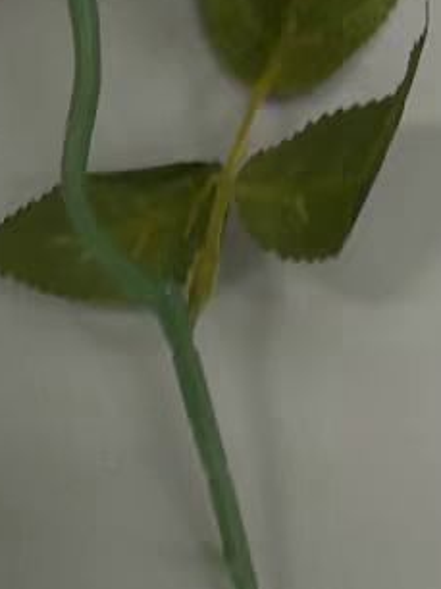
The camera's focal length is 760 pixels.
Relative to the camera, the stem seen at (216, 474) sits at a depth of 0.18 metres.
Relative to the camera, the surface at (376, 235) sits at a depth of 0.16 metres.
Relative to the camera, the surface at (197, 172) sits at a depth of 0.17 metres.
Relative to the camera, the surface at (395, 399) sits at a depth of 0.17 metres.
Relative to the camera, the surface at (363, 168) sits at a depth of 0.14 metres.
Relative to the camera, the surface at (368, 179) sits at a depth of 0.14 metres.
